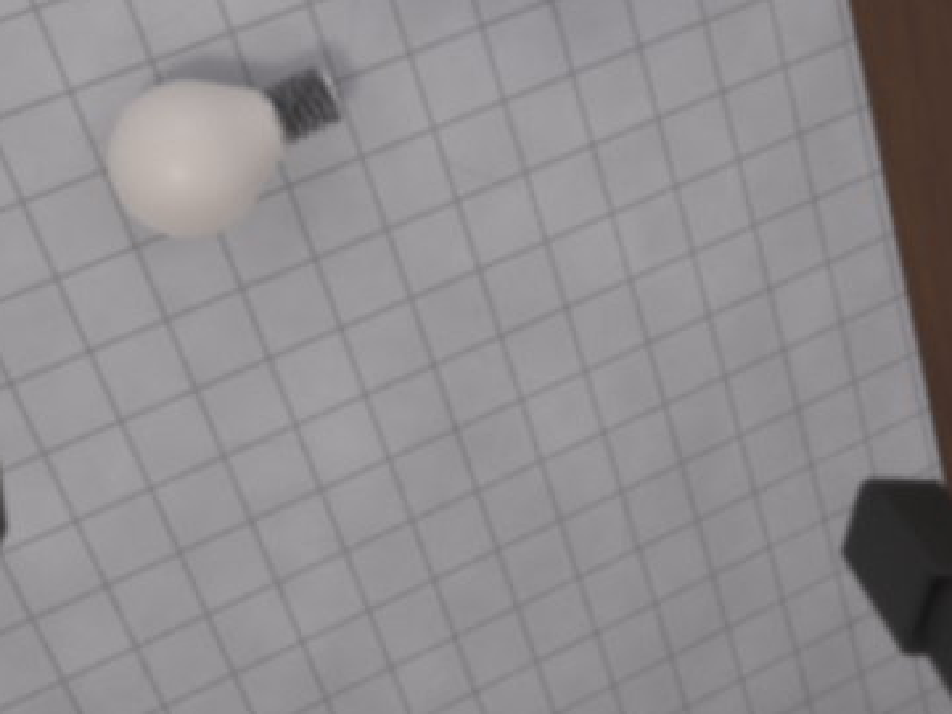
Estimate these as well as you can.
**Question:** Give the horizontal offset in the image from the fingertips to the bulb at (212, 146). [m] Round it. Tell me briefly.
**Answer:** 0.06 metres left to line up with the bulb at (212, 146).

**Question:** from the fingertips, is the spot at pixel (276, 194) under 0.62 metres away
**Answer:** Yes

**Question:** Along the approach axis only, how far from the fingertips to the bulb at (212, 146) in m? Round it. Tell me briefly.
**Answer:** Approximately 0.25 metres.

